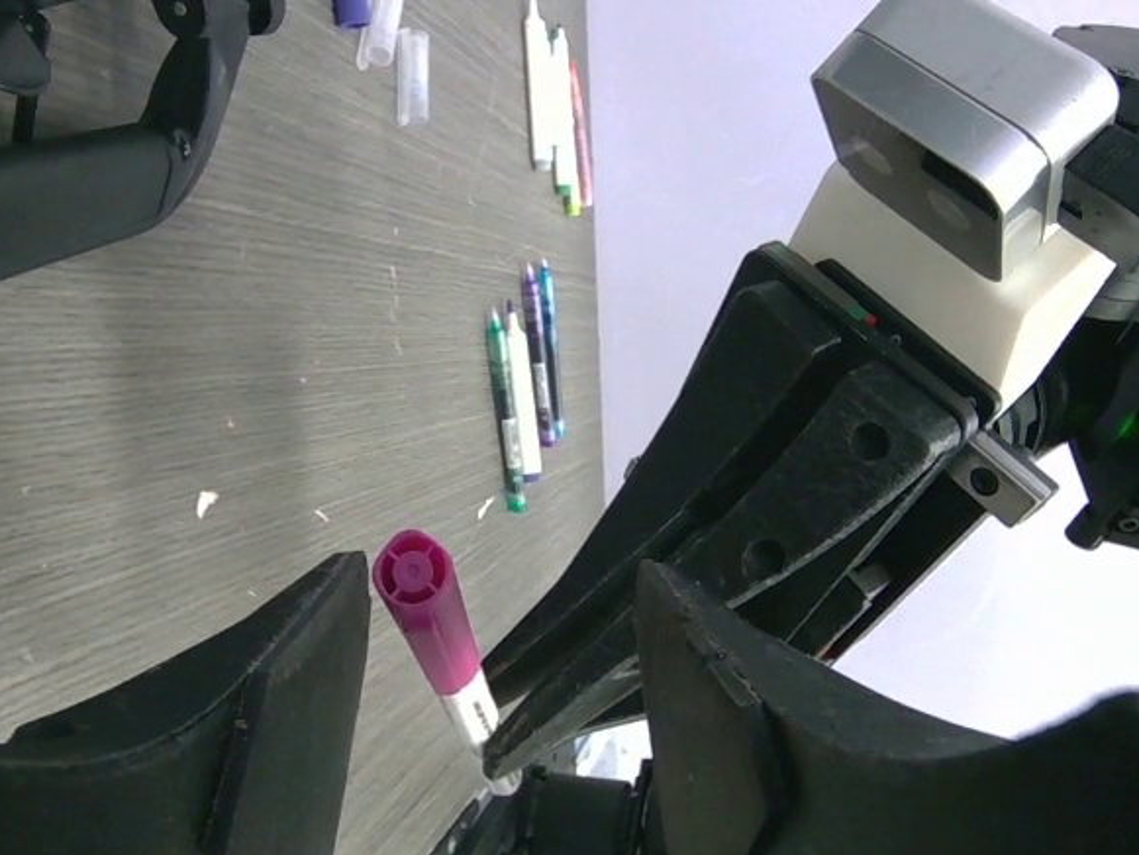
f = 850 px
<question>camera to the magenta pen cap at pixel (418, 589) distance pls
(Unit: centimetres)</question>
<answer>about 13.0 centimetres</answer>
<question>The magenta pen cap at pixel (418, 589) — how wide is it in reality in centimetres?</question>
<answer>about 1.1 centimetres</answer>
